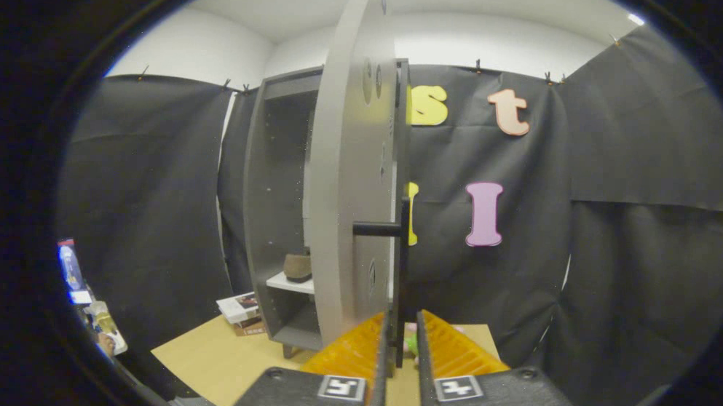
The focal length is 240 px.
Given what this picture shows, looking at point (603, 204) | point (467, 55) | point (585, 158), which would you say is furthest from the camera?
point (467, 55)

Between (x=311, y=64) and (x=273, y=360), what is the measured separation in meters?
1.796

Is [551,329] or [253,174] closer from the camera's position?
[253,174]

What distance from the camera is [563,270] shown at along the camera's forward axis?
806 millimetres

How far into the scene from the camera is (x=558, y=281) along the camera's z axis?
81.0 cm

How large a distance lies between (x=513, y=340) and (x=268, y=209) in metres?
1.373

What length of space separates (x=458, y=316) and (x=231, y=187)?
1456 mm

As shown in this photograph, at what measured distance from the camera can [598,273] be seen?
58.1 cm

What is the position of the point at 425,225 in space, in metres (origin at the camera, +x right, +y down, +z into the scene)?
(0.276, 0.112, 1.002)

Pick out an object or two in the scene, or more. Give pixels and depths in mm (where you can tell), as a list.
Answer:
- grey shoe cabinet [269,197]: 649 mm
- brown shoe [297,266]: 591 mm
- light wooden tabletop [218,364]

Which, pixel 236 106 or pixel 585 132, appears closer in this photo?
pixel 585 132

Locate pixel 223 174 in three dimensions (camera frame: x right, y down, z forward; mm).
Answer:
(-825, -210, 1242)

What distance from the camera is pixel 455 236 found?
970mm

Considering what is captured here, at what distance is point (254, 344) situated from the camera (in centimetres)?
67.8

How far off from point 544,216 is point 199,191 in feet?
5.821

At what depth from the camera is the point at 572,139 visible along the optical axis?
773 mm

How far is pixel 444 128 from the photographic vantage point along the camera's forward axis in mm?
982

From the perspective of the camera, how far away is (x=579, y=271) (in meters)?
0.706
